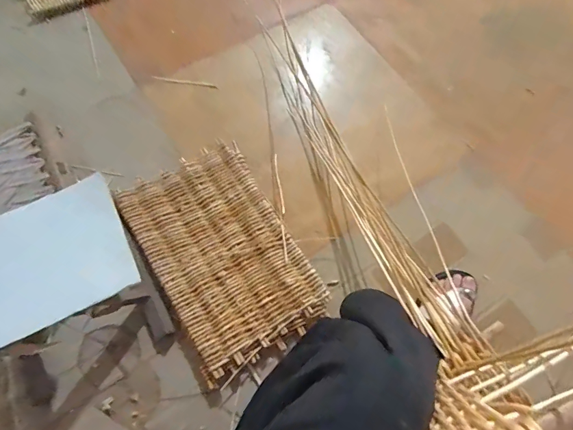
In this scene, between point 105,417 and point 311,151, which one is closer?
point 105,417

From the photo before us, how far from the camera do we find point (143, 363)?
2.349 feet

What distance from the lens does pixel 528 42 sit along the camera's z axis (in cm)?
114.0

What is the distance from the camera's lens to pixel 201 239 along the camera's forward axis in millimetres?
781

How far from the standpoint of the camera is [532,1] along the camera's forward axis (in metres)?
1.146

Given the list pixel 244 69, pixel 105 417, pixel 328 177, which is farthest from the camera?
pixel 244 69

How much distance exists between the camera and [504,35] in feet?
3.765

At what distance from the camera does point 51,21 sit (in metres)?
0.972

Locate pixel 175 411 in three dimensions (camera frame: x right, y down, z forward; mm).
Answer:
(-198, 351, 697)

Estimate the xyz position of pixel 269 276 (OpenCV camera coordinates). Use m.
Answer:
(-0.033, 0.120, 0.751)

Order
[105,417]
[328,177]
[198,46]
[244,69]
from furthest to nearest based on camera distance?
1. [198,46]
2. [244,69]
3. [328,177]
4. [105,417]

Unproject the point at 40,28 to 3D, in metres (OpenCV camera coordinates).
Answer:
(-0.617, -0.468, 0.975)

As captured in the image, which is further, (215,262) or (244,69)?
(244,69)

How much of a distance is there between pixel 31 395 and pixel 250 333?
37.3 cm

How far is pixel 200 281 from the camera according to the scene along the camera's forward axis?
74.5 centimetres

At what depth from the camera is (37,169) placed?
1.710 feet

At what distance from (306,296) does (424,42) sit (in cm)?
89.5

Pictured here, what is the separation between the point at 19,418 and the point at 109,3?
951 millimetres

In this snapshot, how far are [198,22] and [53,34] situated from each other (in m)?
0.367

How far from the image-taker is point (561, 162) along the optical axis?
1115mm

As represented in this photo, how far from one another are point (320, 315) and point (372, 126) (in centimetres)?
62.6

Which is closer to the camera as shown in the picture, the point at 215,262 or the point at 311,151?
the point at 215,262

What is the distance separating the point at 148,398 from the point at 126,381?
5.2 cm
